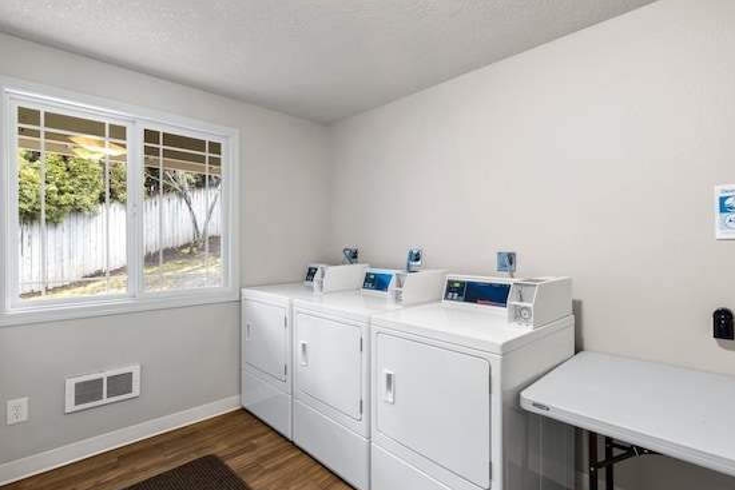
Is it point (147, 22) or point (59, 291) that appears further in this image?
point (59, 291)

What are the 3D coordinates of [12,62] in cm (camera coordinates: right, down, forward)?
(-195, -101, 219)

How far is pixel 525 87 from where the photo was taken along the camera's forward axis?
2.20 meters

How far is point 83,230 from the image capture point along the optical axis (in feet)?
8.13

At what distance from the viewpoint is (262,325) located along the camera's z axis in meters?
2.77

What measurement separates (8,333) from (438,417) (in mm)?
2381

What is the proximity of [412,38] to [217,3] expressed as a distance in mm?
994

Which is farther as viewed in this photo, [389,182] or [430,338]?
[389,182]

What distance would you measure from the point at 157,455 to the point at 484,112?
300 cm

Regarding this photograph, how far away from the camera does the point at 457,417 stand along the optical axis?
4.94 ft

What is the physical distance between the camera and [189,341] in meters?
2.81

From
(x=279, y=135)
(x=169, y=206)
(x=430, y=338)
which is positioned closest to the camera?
(x=430, y=338)

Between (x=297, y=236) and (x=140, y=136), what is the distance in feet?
4.50

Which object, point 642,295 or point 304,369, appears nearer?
point 642,295

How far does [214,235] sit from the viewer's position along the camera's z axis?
3024mm

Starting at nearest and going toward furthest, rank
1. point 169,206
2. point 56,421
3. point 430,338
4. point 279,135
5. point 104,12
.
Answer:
point 430,338 → point 104,12 → point 56,421 → point 169,206 → point 279,135

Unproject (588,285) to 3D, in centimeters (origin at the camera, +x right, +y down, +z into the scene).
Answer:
(118, 21, 194)

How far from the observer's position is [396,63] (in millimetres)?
2383

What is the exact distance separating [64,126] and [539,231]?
295 cm

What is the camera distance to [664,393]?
1.36 m

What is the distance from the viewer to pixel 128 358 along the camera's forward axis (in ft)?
8.36

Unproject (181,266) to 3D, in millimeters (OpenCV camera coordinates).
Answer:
(-1385, 163, 2869)

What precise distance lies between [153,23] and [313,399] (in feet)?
7.37
